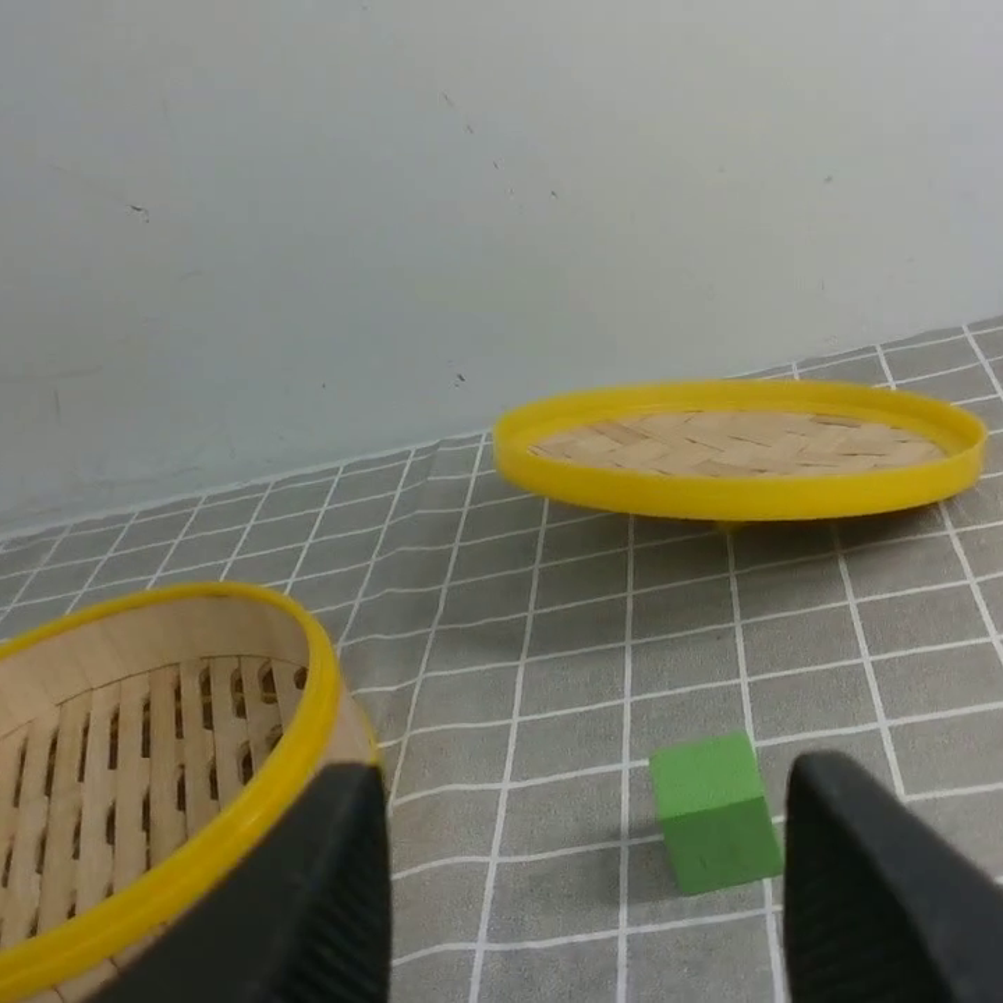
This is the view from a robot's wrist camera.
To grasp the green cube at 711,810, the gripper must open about 34 millimeters.
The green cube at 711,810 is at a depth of 396 millimeters.
